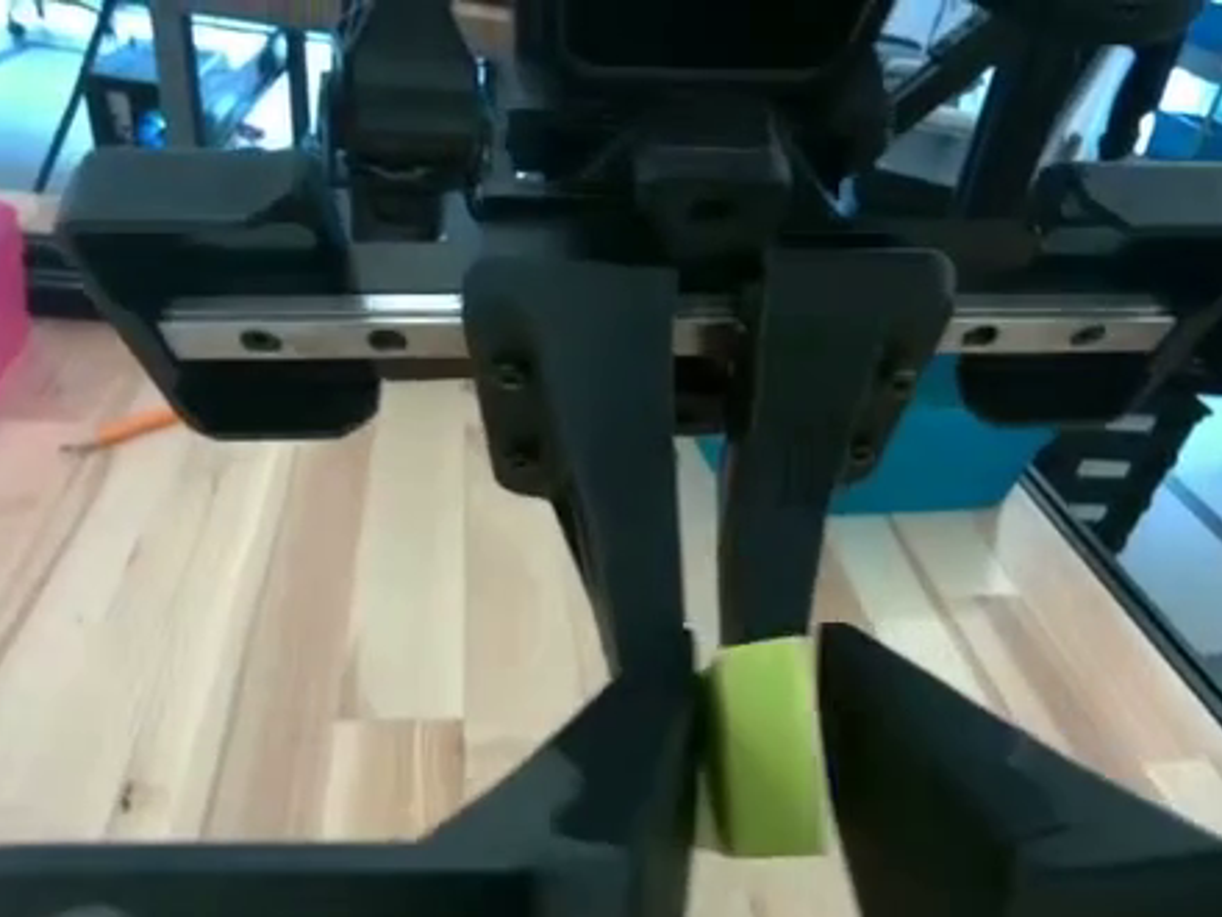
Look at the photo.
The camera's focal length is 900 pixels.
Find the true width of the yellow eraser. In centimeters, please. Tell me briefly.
Probably around 1.1 cm.

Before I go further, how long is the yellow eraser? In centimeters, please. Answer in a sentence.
That's around 2.0 cm.

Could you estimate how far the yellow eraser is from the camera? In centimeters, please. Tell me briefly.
Estimated at 8.5 cm.

